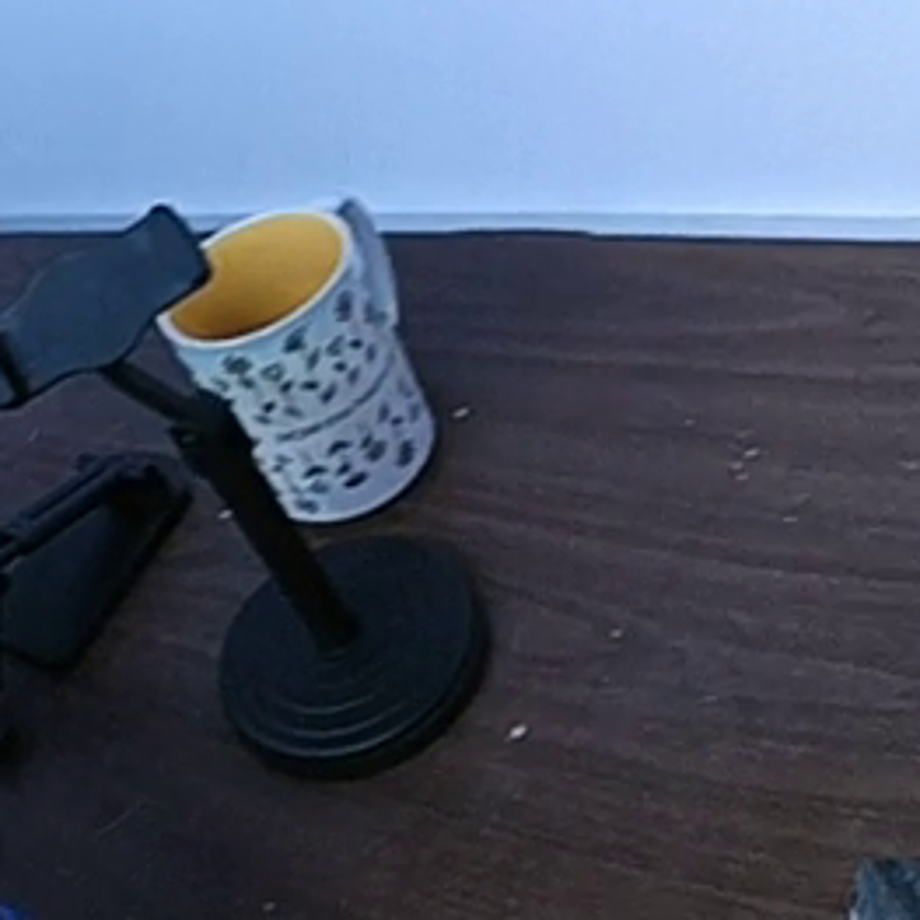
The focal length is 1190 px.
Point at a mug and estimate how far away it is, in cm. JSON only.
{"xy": [288, 323], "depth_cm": 46.2}
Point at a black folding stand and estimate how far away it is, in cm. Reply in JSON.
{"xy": [351, 666], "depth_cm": 45.1}
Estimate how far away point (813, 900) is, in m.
0.32
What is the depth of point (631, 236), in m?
0.61
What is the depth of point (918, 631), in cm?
37.9
